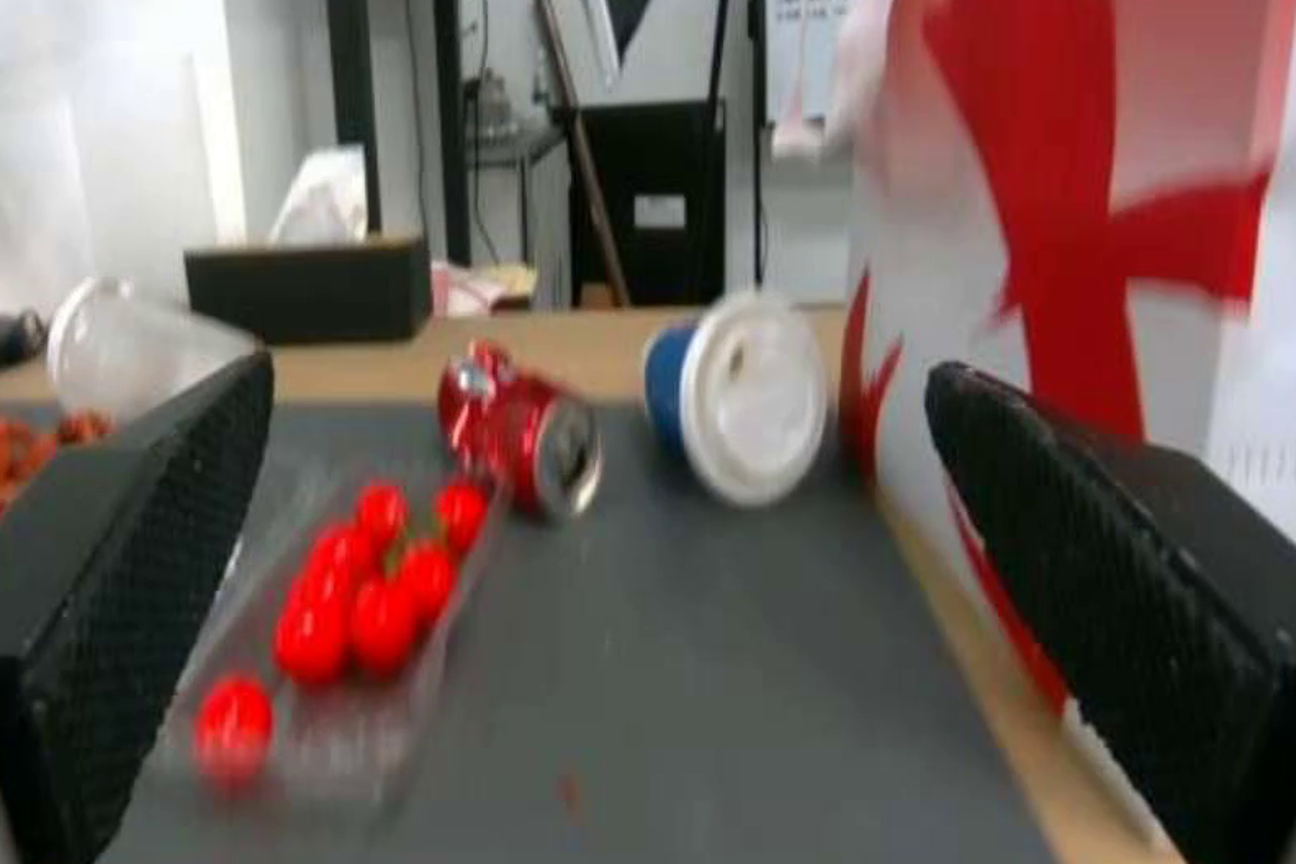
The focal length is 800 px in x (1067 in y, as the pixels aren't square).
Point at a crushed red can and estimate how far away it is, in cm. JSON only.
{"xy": [519, 429], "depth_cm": 45.1}
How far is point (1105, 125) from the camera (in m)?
0.25
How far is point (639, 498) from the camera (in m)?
0.48
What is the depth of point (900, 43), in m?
0.36
